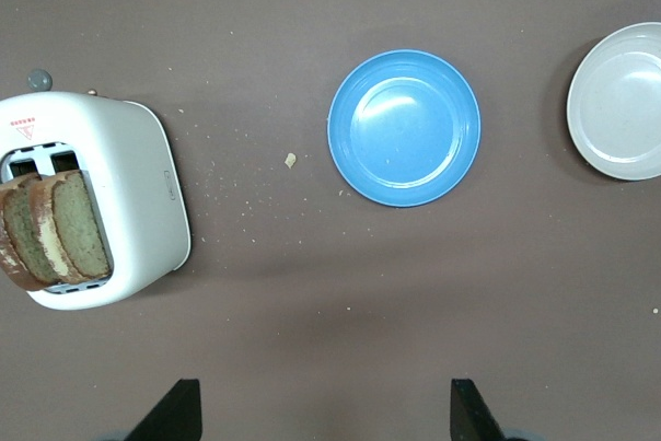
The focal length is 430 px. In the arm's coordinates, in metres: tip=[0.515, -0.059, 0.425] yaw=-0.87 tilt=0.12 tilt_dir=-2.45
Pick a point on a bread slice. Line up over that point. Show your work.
Bread slice: pixel (25, 264)
Where the gripper would land: (346, 208)
Gap right in the picture ≈ -0.288 m
Gap up in the picture ≈ -0.010 m
Picture right, in the arm's axes = (cos(yaw), sin(yaw)) = (cos(-0.87), sin(-0.87)) = (0.645, -0.764)
Picture up, in the arm's axes = (-sin(yaw), cos(yaw)) = (0.764, 0.645)
Move = gap right × picture right + gap up × picture up = -0.288 × (0.645, -0.764) + (-0.010) × (0.764, 0.645) = (-0.193, 0.214) m
New position = tip + move = (0.515, -0.059) + (-0.193, 0.214) = (0.322, 0.155) m
Length of the move = √((-0.193)² + 0.214²) = 0.288 m
Lined up to begin with (within 0.02 m)? 0.288 ≥ 0.02, so no
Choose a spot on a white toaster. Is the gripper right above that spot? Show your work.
White toaster: pixel (55, 132)
Where the gripper would land: (346, 208)
Gap right in the picture ≈ -0.278 m
Gap up in the picture ≈ 0.108 m
Picture right, in the arm's axes = (cos(yaw), sin(yaw)) = (cos(-0.87), sin(-0.87)) = (0.645, -0.764)
Picture up, in the arm's axes = (-sin(yaw), cos(yaw)) = (0.764, 0.645)
Move = gap right × picture right + gap up × picture up = -0.278 × (0.645, -0.764) + 0.108 × (0.764, 0.645) = (-0.097, 0.282) m
New position = tip + move = (0.515, -0.059) + (-0.097, 0.282) = (0.418, 0.223) m
Length of the move = √((-0.097)² + 0.282²) = 0.298 m
Lined up (within 0.02 m)? 0.298 ≥ 0.02, so no
